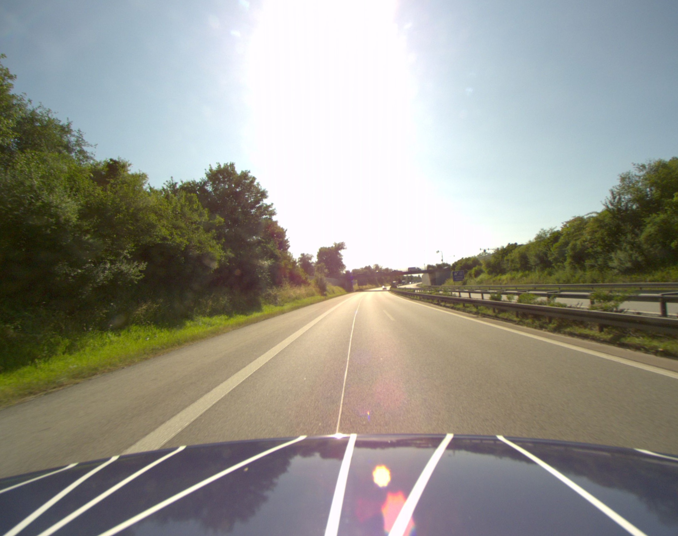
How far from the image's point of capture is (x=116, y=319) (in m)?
11.3

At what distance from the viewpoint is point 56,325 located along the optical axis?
9.25 meters

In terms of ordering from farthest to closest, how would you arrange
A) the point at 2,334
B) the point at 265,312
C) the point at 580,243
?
the point at 580,243 → the point at 265,312 → the point at 2,334

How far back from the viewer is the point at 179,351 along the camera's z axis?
8.36 m

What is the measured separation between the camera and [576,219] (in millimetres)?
33371

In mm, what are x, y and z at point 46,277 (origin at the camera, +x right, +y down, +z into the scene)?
(-9613, 360, 9955)

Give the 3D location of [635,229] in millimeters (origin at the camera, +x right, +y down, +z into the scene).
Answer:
(26353, -3304, 24201)

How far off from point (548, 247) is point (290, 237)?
36.7 m

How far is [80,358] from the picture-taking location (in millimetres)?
8188

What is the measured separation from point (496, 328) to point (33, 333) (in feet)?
49.2

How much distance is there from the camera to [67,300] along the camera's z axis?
33.1 ft

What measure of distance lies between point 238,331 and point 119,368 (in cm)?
549

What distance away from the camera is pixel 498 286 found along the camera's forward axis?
38874 millimetres

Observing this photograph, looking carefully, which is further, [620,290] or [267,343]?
[620,290]

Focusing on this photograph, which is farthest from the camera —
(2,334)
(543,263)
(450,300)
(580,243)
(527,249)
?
(527,249)

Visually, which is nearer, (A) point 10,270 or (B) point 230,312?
(A) point 10,270

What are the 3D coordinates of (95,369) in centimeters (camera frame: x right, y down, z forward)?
(-517, 220, 620)

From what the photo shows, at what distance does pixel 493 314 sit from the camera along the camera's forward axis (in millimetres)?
12902

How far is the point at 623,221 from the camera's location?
2549cm

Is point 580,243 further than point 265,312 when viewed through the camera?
Yes

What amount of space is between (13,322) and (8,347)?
1117mm

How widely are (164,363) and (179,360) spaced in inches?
12.5

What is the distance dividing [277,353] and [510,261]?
4876 centimetres
